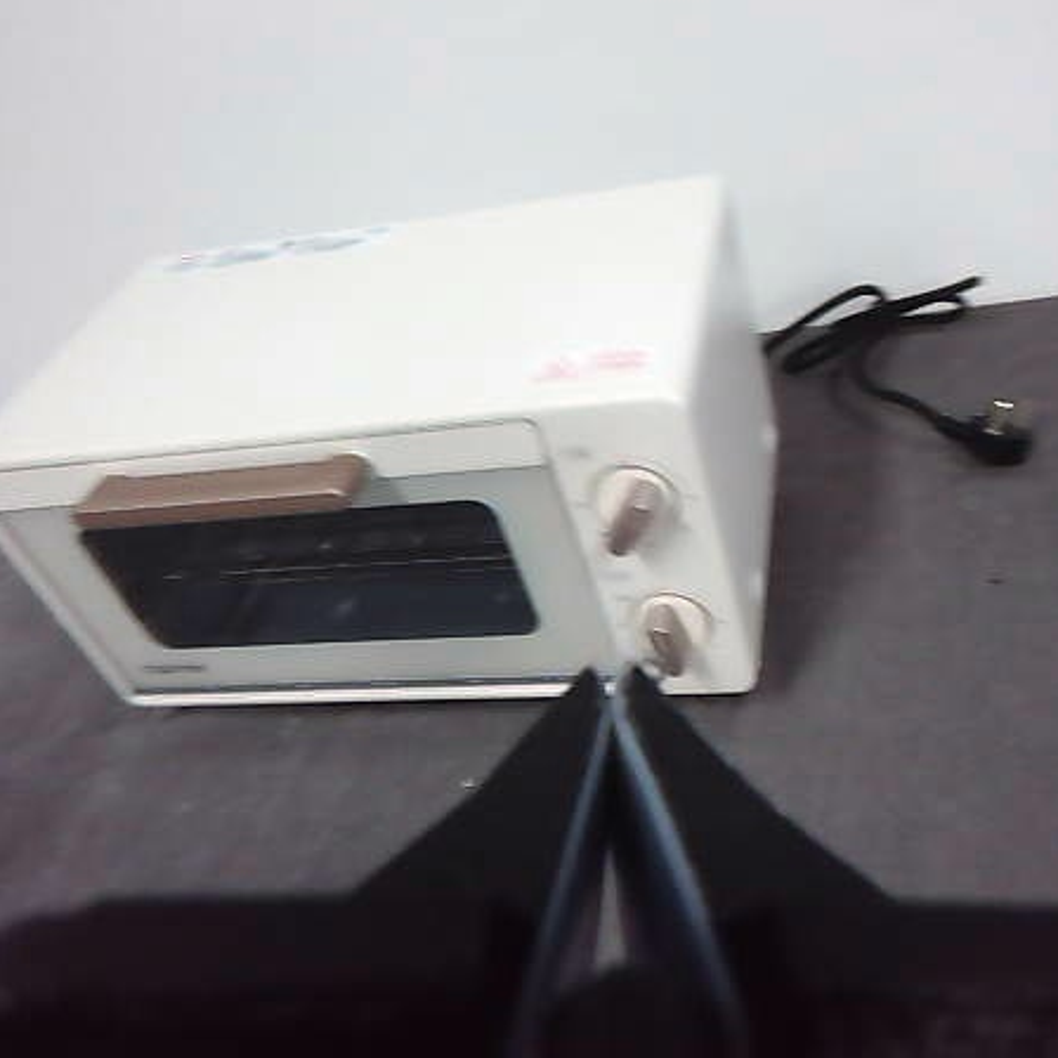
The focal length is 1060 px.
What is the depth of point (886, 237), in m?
0.756
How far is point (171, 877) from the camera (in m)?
0.547
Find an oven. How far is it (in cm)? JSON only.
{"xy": [409, 456], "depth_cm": 45.4}
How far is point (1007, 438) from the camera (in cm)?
63.8
